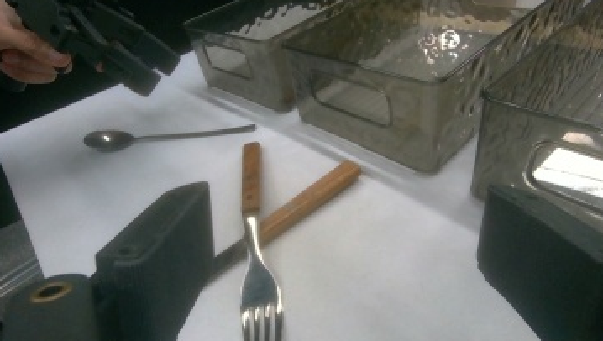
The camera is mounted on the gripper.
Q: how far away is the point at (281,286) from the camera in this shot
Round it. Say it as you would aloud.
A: Twenty-two centimetres.
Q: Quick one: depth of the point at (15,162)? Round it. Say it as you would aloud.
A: Forty centimetres.
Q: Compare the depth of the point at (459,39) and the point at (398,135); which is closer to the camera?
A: The point at (398,135).
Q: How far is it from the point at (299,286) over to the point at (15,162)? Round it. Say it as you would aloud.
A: Thirty-six centimetres.
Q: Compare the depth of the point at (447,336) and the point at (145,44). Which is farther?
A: The point at (145,44).
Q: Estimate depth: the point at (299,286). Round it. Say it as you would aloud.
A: Twenty-two centimetres.
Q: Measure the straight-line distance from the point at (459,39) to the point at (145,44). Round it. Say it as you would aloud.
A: Thirty-five centimetres.
